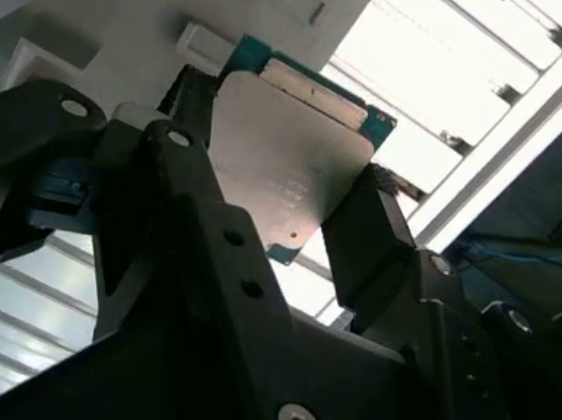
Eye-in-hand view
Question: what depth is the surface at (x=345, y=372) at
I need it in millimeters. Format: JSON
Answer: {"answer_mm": 87}

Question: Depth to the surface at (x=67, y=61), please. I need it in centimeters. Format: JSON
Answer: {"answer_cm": 26.6}

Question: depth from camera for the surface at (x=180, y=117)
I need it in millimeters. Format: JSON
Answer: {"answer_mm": 125}

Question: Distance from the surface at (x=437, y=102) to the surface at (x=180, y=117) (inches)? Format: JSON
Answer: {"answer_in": 9.5}

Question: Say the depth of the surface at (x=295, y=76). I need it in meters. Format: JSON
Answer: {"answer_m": 0.139}

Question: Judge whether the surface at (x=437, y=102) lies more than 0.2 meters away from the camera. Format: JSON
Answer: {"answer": true}

